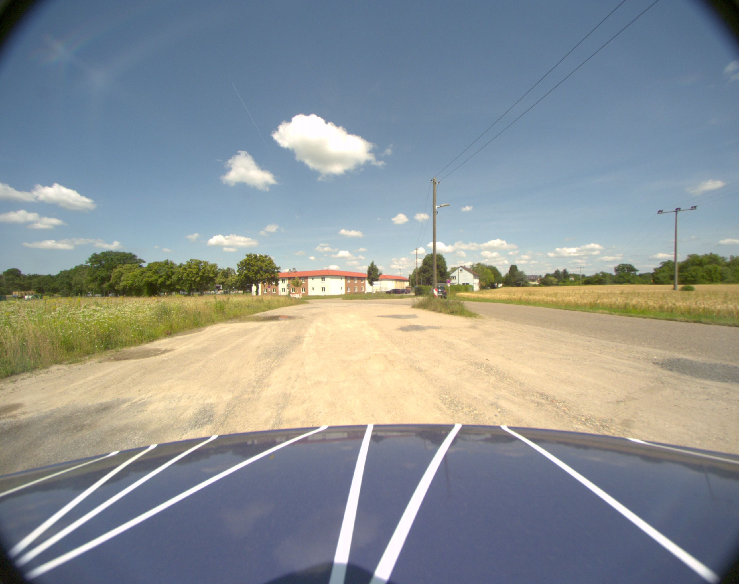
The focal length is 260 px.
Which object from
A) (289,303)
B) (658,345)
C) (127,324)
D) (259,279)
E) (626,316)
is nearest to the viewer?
(658,345)

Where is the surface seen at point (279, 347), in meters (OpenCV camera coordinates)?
(-2.70, 1.53, 7.64)

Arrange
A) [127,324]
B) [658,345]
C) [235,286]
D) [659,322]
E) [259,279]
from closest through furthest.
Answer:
[658,345]
[127,324]
[659,322]
[259,279]
[235,286]

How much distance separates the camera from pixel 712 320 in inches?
333

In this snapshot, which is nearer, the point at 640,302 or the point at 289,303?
the point at 640,302

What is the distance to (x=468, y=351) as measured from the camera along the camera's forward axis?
21.1ft

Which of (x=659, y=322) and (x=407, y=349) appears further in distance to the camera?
(x=659, y=322)

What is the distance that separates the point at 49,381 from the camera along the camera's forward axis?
16.4 ft

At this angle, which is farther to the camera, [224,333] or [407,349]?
[224,333]

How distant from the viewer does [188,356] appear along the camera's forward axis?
698 centimetres

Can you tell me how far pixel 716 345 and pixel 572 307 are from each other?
33.0 ft

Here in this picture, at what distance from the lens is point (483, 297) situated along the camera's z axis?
26017 mm

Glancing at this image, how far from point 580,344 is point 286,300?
2894cm

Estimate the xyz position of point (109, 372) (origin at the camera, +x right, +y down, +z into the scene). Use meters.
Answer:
(-5.61, 1.66, 5.57)

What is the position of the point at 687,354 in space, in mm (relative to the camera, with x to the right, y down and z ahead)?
(6614, 1246, 5428)

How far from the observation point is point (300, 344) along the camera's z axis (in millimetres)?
7950

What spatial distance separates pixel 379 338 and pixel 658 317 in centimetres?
1059

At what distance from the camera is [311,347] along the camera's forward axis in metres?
7.47

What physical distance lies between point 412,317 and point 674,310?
33.9 feet

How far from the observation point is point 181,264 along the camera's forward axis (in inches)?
2912

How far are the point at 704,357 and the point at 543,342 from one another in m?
2.74

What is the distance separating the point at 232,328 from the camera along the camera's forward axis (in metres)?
12.0

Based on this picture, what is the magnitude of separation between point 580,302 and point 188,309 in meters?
20.6
